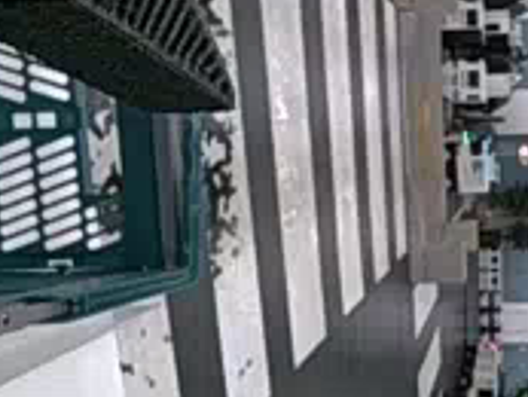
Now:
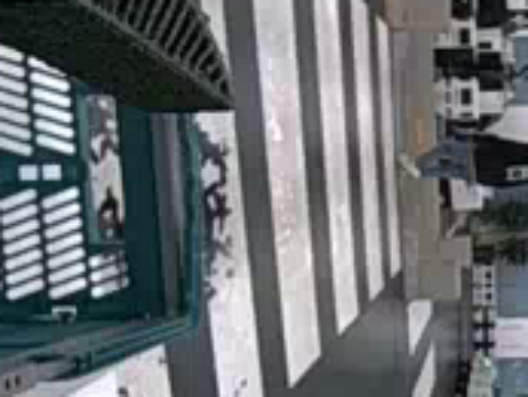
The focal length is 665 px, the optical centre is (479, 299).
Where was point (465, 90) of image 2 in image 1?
[472, 72]
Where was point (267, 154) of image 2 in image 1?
[272, 135]
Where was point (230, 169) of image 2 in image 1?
[235, 147]
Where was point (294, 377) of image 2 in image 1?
[299, 358]
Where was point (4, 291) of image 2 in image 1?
out of view
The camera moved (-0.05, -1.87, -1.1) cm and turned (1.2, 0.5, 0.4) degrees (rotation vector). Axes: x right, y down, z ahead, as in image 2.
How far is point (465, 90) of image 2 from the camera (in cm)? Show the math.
Same point in image 1: (472, 72)
Lens distortion: small
With the camera's turn undone = (472, 72) rotated by (-1.2, -0.5, -0.4) degrees = (465, 87)
Parallax in y = 87 - 90 = -3 px, too small to triangulate
Estimated depth: about 857.1 cm
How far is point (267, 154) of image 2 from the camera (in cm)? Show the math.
Same point in image 1: (272, 135)
Lens distortion: small
With the camera's turn undone = (272, 135) rotated by (-1.2, -0.5, -0.4) degrees = (266, 151)
Parallax in y = 151 - 154 = -3 px, too small to triangulate
Estimated depth: about 294.2 cm
